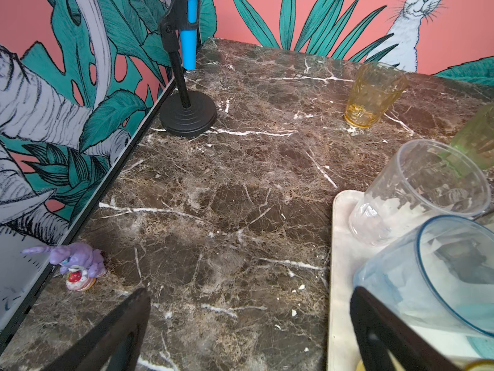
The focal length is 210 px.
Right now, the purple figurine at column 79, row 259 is 9.7 inches from the gripper tips.
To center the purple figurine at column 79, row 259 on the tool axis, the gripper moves 7.6 inches to the left and 3.9 inches down.
